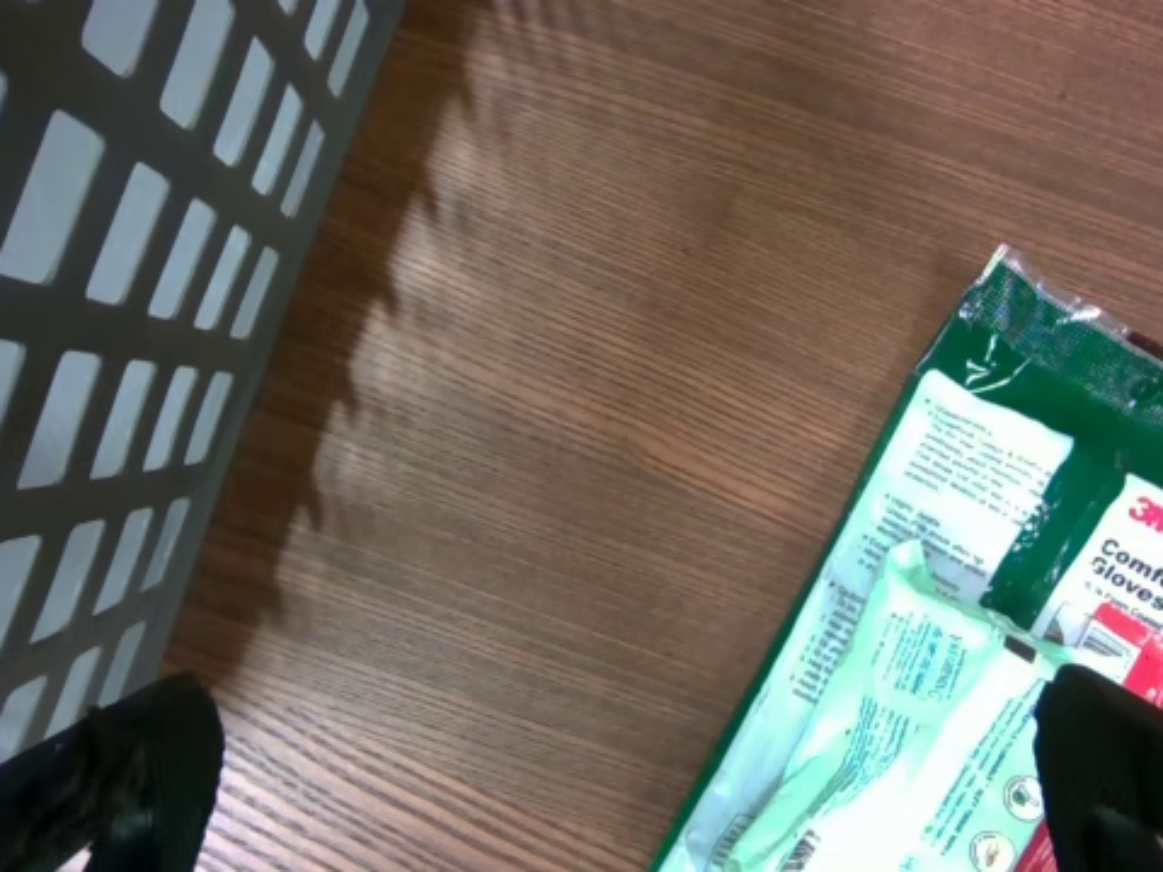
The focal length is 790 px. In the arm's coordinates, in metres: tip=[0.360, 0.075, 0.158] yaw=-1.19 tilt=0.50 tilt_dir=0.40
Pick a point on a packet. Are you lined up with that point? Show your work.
Packet: at (1093, 488)
Where the gripper would land: (628, 559)
Gap right in the image ≈ 0.150 m
Gap up in the image ≈ 0.026 m
Image right, in the arm's axes = (cos(yaw), sin(yaw)) = (cos(-1.19), sin(-1.19)) = (0.372, -0.928)
Image up, in the arm's axes = (-sin(yaw), cos(yaw)) = (0.928, 0.372)
Move = gap right · image right + gap up · image up = 0.150 · (0.372, -0.928) + 0.026 · (0.928, 0.372) = (0.080, -0.130) m
Target = tip + move = (0.360, 0.075) + (0.080, -0.130) = (0.440, -0.055) m
Distance to move = √(0.080² + (-0.130)²) = 0.153 m
Lined up (within 0.02 m)? 0.153 ≥ 0.02, so no
